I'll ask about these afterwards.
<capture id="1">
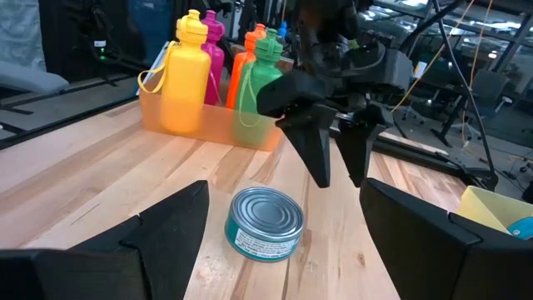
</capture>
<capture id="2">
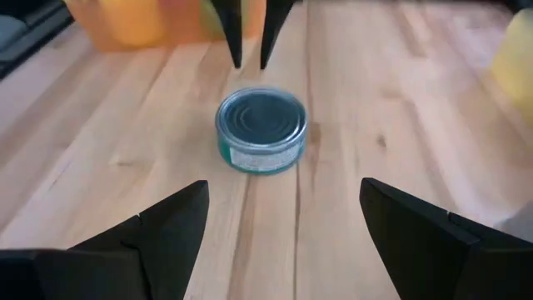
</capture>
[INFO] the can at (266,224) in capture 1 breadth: 3.1 inches.
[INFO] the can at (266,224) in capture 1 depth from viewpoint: 11.2 inches.
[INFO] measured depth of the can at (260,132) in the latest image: 9.3 inches.
